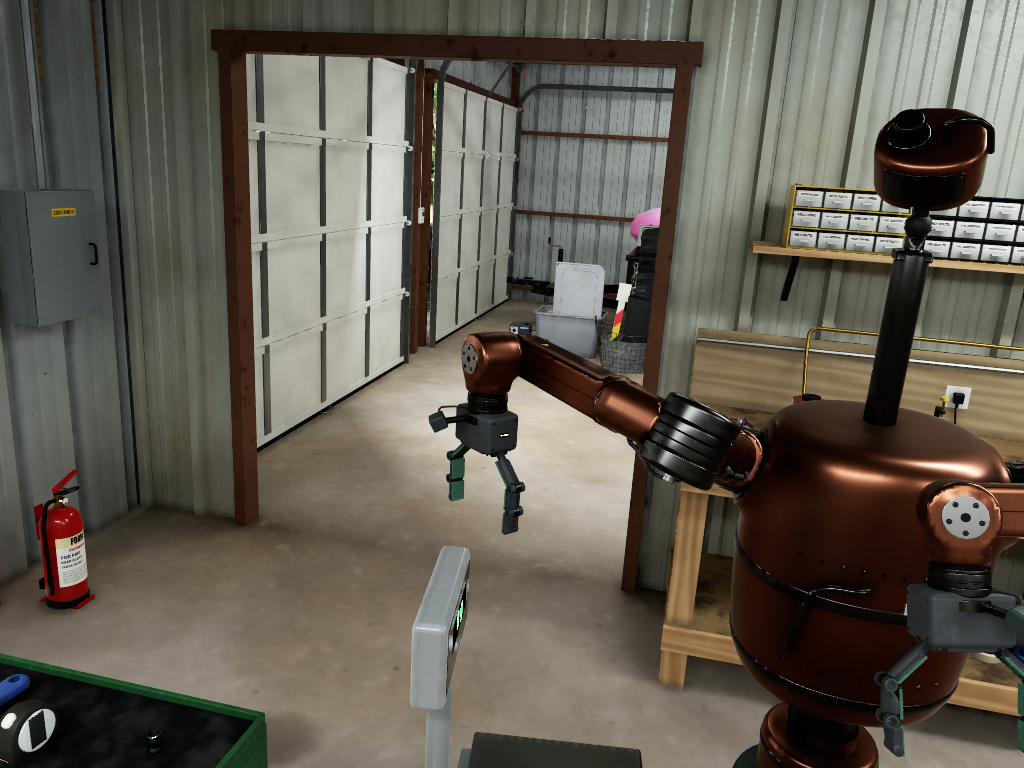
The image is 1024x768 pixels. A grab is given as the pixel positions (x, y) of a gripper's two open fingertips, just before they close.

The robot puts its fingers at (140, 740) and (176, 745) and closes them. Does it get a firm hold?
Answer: Yes

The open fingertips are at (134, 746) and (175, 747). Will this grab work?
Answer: Yes

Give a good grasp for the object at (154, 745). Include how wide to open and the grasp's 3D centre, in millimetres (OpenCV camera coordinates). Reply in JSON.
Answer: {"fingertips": [[138, 751], [170, 743]], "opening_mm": 40, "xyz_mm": [-476, 484, 1058]}

